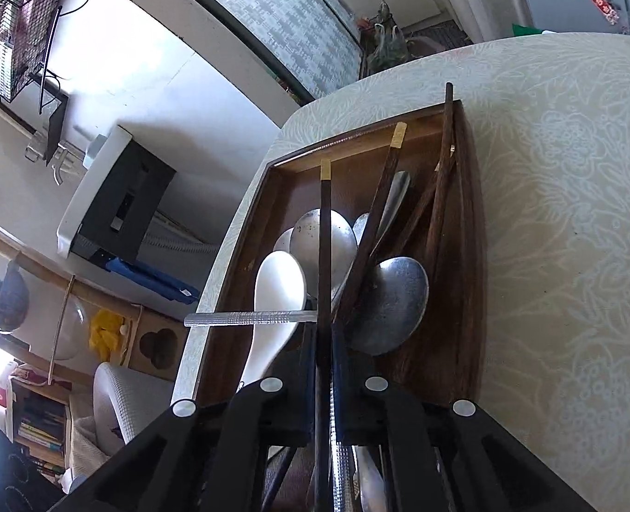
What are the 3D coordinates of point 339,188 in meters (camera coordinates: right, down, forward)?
(0.018, -0.049, 0.202)

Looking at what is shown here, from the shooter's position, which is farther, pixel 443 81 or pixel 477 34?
pixel 477 34

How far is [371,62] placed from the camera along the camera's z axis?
1252 mm

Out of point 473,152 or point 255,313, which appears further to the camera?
point 255,313

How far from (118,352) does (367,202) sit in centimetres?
119.3

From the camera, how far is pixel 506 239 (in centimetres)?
12.1

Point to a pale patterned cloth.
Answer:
[578, 221]

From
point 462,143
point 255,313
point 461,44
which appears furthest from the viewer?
point 461,44

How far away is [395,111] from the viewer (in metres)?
0.220

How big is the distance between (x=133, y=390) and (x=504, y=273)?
0.734m

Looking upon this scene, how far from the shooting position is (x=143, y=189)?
0.710 m

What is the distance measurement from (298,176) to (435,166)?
0.398ft

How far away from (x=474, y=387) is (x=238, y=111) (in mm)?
647

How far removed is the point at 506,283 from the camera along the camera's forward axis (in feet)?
0.372

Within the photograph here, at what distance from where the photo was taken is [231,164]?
736mm

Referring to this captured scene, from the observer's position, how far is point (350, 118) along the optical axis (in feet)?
0.846

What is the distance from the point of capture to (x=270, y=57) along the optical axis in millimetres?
660

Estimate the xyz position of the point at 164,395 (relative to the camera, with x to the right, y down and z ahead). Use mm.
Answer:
(-402, 368, 610)
